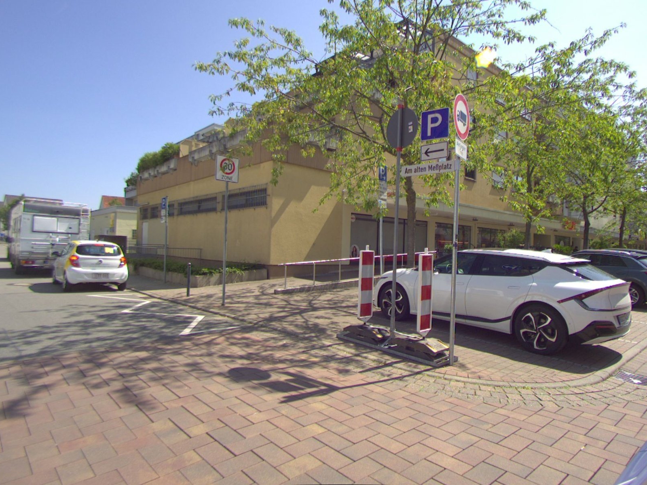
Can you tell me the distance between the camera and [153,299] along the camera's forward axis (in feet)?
36.7

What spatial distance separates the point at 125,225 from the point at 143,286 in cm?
3381

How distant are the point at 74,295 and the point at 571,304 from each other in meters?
12.1

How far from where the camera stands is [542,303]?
5987mm

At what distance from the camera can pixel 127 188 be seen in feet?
181

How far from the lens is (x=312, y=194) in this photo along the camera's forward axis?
1605cm

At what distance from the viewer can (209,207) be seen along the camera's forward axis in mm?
18991

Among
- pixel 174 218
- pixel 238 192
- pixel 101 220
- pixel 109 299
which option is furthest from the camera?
pixel 101 220

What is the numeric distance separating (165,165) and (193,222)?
478cm

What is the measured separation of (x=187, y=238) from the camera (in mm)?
20999

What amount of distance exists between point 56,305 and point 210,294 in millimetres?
3611

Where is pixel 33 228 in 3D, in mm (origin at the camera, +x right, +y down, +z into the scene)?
(-10824, -520, 15538)

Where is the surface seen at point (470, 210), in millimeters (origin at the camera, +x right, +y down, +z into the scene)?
(7337, -1538, 19732)

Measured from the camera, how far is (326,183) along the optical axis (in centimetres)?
1648

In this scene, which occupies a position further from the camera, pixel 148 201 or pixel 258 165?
pixel 148 201

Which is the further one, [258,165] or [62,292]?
[258,165]

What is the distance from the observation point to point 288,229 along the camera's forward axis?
1535cm

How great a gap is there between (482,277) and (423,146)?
2587 millimetres

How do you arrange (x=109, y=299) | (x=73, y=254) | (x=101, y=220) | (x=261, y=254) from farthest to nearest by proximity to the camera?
(x=101, y=220), (x=261, y=254), (x=73, y=254), (x=109, y=299)

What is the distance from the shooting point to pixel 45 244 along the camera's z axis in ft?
51.1

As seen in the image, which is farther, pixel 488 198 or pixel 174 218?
pixel 488 198

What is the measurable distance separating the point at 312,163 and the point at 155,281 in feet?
24.2

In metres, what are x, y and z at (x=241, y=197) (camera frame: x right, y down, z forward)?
(-3.44, -1.82, 17.00)
